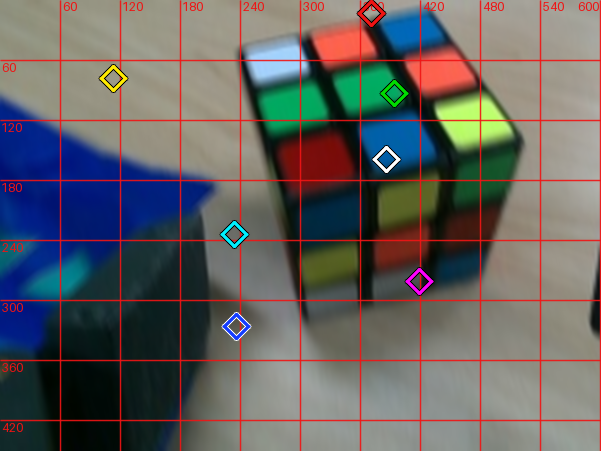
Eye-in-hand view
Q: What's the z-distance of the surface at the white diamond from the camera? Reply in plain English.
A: 11.7 centimetres.
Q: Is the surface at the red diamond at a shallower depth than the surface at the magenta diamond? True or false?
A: false
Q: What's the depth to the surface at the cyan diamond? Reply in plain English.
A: That's 18.0 centimetres.
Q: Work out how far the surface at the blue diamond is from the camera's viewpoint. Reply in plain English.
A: The surface at the blue diamond sits about 16.1 centimetres away.
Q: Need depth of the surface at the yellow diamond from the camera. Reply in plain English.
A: That's 23.4 centimetres.
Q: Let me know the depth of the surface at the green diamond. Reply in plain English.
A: It's 12.8 centimetres away.
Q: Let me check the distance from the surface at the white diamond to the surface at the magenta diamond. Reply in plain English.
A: Close to 5.1 centimetres.
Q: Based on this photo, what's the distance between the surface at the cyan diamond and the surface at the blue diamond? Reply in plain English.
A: My estimate is 3.3 centimetres.
